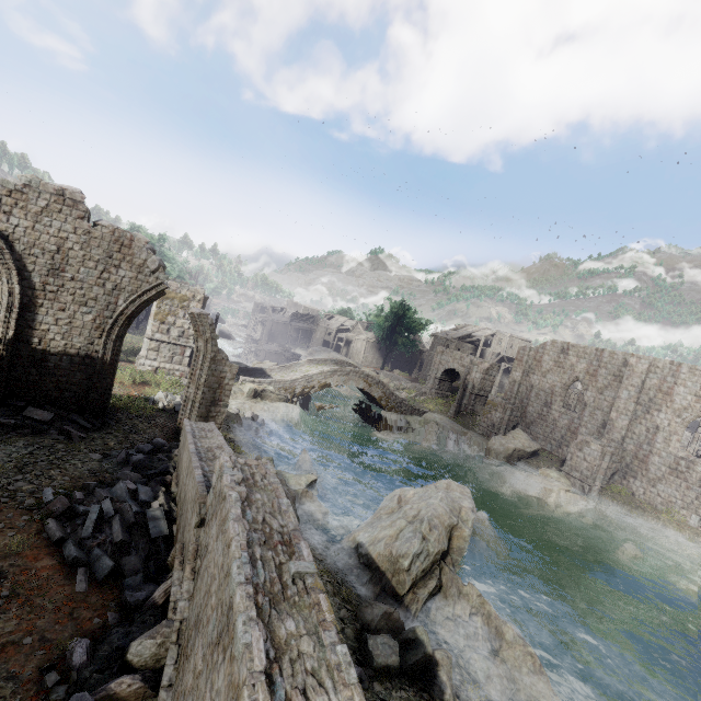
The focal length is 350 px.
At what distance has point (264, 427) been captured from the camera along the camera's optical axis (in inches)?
872

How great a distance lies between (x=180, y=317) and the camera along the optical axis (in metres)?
22.9

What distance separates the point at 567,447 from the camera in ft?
96.0

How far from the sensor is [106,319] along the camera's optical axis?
1235cm

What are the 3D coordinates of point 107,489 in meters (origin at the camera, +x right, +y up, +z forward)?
(-6.26, -3.57, 9.04)

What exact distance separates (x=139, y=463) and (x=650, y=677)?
17973 mm

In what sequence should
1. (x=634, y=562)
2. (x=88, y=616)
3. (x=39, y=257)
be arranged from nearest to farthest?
(x=88, y=616) < (x=39, y=257) < (x=634, y=562)

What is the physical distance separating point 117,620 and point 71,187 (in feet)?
40.0

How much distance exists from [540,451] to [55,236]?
114 feet

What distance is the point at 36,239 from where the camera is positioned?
36.1ft

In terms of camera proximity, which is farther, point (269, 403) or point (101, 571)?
point (269, 403)

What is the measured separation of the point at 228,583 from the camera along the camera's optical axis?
344 centimetres

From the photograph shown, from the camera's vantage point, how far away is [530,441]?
95.3ft

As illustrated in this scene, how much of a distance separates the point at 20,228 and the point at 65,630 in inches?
446

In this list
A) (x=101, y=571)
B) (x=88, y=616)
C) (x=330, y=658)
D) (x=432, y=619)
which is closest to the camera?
(x=330, y=658)

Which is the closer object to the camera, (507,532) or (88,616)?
(88,616)

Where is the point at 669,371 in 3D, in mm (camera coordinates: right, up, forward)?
(22218, -1486, 24391)

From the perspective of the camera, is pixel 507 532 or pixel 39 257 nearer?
pixel 39 257

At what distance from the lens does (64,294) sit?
11633mm

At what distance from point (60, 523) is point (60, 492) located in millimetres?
1227

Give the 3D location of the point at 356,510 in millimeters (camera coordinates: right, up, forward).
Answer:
(297, -7904, 17266)

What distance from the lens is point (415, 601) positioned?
951 cm

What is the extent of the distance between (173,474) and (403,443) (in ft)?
75.4
